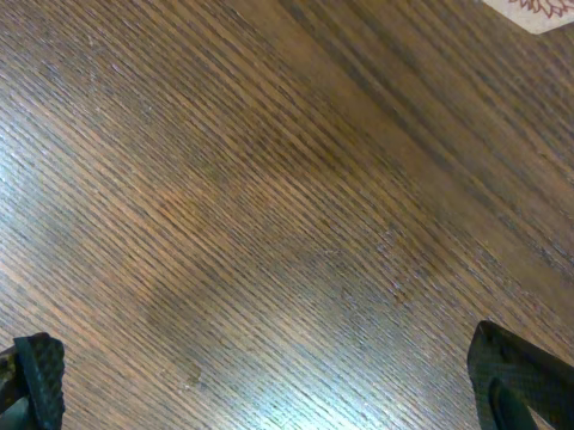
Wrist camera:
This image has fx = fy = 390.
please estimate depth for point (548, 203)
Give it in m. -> 0.113 m
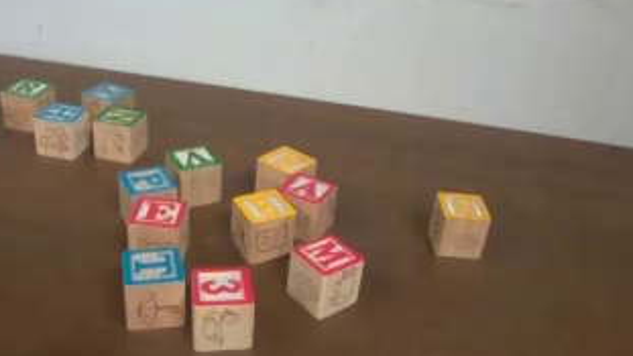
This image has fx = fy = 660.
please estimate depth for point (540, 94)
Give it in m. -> 0.604 m
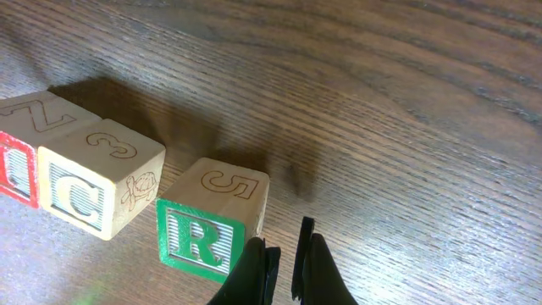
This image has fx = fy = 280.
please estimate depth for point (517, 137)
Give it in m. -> 0.081 m
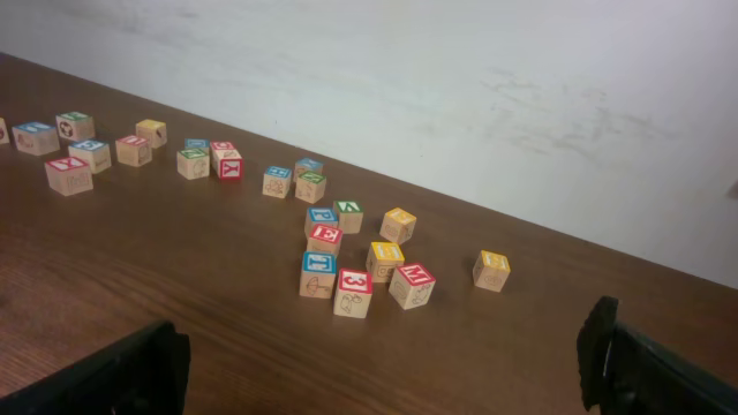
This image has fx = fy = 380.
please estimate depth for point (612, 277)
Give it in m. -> 0.505 m
